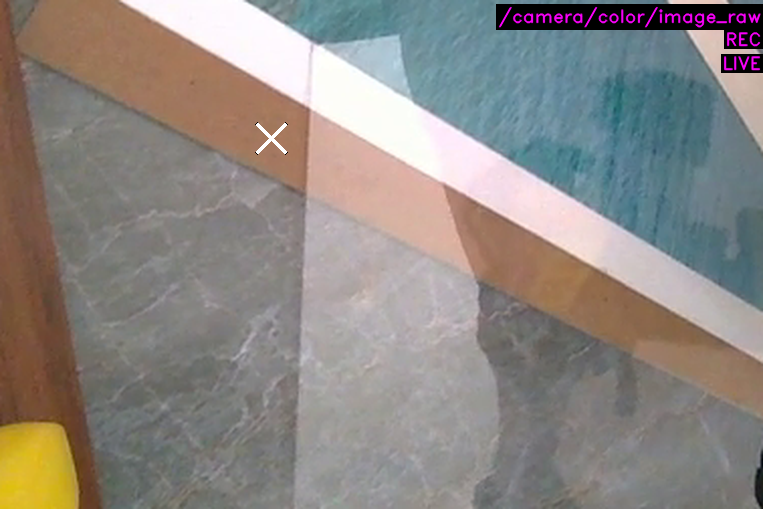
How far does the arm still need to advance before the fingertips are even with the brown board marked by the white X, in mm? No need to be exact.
111 millimetres

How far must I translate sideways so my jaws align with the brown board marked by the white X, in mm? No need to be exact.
left by 36 millimetres

